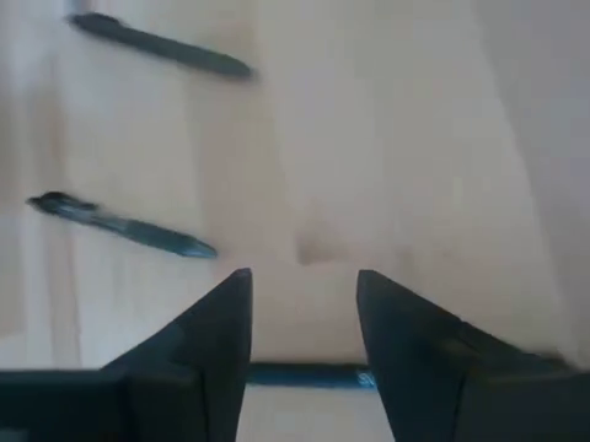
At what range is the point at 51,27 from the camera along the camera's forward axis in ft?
0.86

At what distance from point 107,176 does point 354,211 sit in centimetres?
15.0

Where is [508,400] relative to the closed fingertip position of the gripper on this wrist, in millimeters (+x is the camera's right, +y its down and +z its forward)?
(21, 4, -59)

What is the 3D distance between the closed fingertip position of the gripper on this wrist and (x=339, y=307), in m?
0.07

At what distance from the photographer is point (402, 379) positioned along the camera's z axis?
0.260 feet

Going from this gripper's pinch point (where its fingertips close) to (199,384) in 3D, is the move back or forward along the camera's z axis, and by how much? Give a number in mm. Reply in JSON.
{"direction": "back", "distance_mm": 60}

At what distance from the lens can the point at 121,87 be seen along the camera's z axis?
23.4 centimetres

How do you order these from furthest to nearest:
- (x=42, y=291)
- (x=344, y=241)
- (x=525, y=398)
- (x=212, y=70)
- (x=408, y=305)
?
(x=42, y=291)
(x=212, y=70)
(x=344, y=241)
(x=408, y=305)
(x=525, y=398)

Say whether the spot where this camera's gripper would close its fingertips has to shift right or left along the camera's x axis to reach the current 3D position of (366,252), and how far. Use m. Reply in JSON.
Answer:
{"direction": "right", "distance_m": 0.026}

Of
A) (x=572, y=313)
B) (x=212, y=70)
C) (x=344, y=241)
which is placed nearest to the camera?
(x=572, y=313)

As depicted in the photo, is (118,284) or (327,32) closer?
(327,32)

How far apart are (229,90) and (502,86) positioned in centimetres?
12.4

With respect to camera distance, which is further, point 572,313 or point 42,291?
point 42,291

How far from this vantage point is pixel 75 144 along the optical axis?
9.66 inches

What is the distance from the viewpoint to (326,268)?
17.8 cm

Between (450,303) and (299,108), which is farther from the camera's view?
(299,108)

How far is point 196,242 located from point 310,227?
0.06 metres

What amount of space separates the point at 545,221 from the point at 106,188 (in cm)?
22.0

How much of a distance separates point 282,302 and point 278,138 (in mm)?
78

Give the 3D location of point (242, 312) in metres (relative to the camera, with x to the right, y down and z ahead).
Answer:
(-0.011, 0.019, 0.081)

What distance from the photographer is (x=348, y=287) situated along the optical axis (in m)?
0.17

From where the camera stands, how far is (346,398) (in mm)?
170

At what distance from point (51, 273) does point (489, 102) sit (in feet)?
0.85

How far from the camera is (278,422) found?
7.09 inches

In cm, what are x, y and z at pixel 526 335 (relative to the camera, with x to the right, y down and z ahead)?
(8.4, 4.2, 14.8)

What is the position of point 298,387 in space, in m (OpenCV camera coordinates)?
(0.001, 0.074, 0.178)

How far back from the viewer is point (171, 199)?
0.21m
